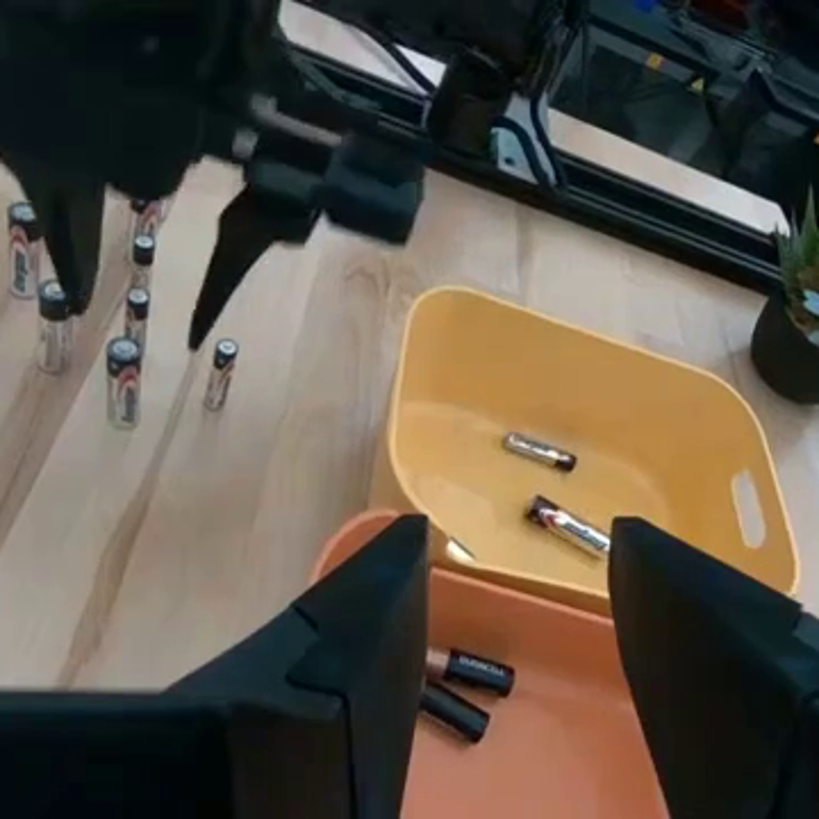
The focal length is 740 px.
Q1. I'm trying to figure out which is farther from the gripper's fingertips, the battery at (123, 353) or the yellow tray at (503, 374). Which is it?
A1. yellow tray

Q2. To get the orange tray at (558, 763) over to the battery, would it have to go right or left in the image?
A2. left

Q3. Which direction in the image, down or up, should the battery be moved toward the orange tray at (558, 763)?
A3. down

